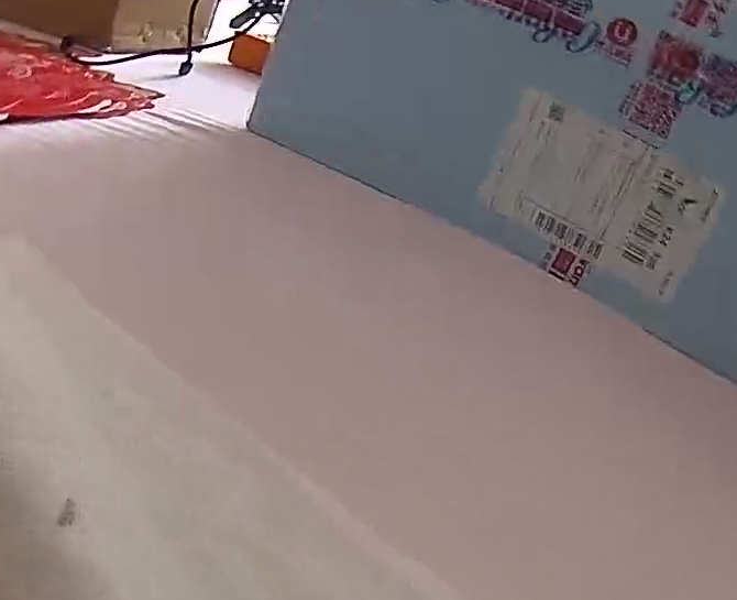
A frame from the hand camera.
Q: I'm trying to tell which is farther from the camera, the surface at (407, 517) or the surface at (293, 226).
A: The surface at (293, 226).
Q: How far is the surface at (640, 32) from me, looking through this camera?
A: 0.41 meters.
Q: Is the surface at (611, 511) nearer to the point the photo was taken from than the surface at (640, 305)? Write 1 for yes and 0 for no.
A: 1
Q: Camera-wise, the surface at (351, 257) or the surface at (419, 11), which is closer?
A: The surface at (351, 257).
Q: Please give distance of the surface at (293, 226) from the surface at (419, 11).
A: 0.17 meters.
